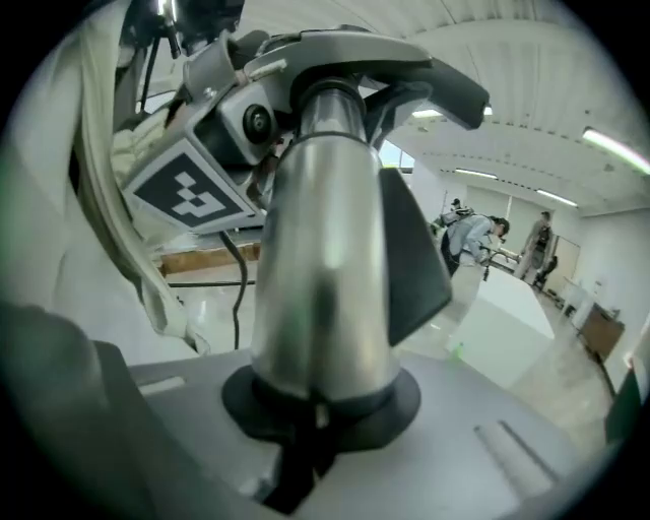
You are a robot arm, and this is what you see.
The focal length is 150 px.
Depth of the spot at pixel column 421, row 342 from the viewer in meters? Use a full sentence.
Relative to the camera, the spot at pixel column 421, row 342 sits at a depth of 1.098 m.

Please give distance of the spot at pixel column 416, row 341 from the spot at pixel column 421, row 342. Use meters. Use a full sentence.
The segment joining the spot at pixel column 416, row 341 and the spot at pixel column 421, row 342 has a length of 0.048 m.

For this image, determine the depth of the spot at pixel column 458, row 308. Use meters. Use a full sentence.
The depth of the spot at pixel column 458, row 308 is 1.555 m.

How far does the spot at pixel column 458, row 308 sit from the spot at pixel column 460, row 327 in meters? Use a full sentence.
Going straight from the spot at pixel column 460, row 327 to the spot at pixel column 458, row 308 covers 0.914 m.

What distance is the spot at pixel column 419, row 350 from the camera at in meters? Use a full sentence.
The spot at pixel column 419, row 350 is at a depth of 1.021 m.

